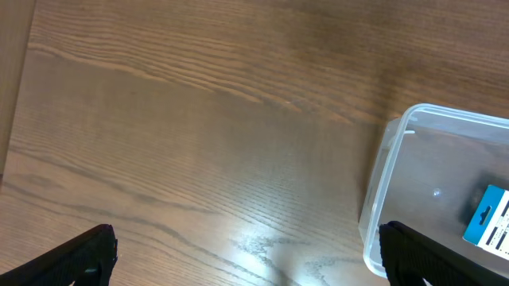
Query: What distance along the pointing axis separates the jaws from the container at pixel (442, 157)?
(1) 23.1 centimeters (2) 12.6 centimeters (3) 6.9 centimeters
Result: 1
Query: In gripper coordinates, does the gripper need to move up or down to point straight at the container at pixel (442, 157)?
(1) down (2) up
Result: 1
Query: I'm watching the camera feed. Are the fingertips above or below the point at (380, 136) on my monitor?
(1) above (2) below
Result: 2
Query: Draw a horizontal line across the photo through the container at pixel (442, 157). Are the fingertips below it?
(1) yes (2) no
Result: 1
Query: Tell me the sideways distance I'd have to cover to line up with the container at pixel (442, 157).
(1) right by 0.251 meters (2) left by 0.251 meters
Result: 1
